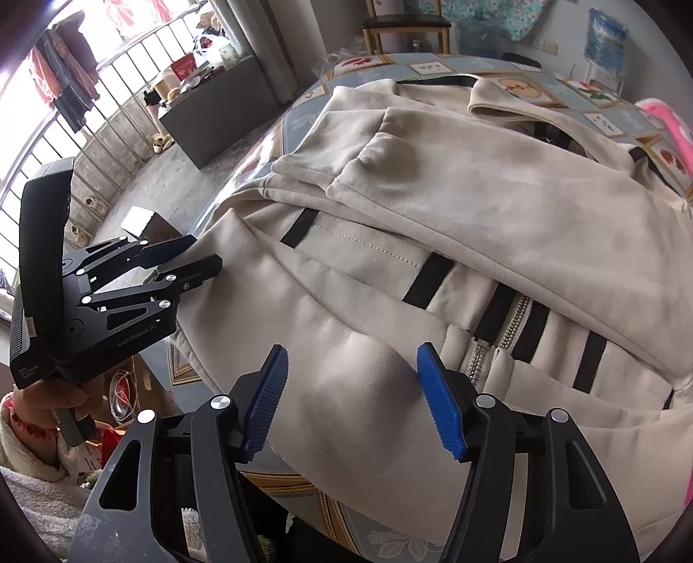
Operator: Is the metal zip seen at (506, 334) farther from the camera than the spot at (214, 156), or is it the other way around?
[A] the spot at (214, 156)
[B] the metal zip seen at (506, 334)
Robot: [A]
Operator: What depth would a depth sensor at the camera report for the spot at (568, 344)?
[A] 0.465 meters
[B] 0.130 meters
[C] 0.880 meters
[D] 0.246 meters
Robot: [B]
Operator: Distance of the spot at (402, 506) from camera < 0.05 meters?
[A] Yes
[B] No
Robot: [B]
